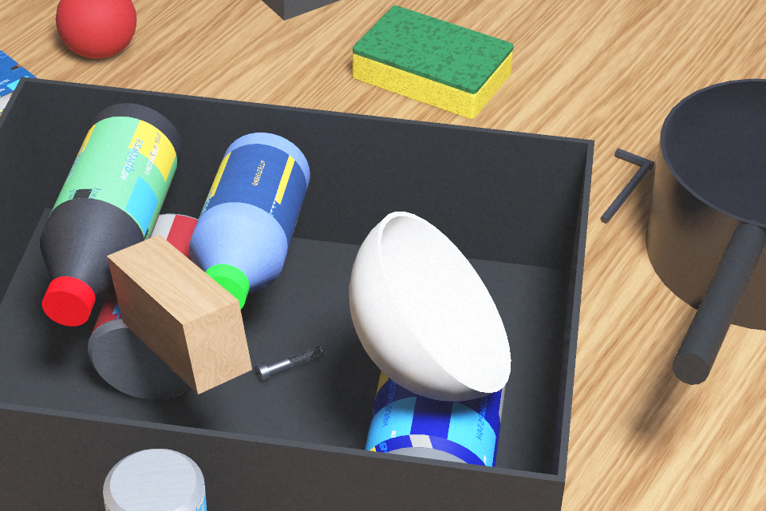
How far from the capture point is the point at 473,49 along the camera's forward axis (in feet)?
4.316

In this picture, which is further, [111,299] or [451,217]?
[451,217]

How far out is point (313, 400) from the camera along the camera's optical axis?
1.067m

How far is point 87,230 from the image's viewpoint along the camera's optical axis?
1.005m

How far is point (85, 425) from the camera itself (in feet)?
2.948

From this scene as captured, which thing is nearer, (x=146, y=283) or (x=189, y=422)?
(x=146, y=283)

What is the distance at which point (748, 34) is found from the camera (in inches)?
54.94

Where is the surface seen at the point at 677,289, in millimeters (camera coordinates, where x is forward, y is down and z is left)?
(1148, 24, -210)

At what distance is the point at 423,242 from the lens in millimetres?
987

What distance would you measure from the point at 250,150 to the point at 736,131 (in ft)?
1.244

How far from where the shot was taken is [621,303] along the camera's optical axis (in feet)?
3.759

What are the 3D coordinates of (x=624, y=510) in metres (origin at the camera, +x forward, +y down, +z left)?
(1.009, 0.159, -0.151)

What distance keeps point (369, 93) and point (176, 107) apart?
0.244 meters

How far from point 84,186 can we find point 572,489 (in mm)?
365

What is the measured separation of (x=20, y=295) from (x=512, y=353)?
0.347m

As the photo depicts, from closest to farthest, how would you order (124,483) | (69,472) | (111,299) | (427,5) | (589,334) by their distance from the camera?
(124,483) → (69,472) → (111,299) → (589,334) → (427,5)

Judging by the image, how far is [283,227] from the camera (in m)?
1.042
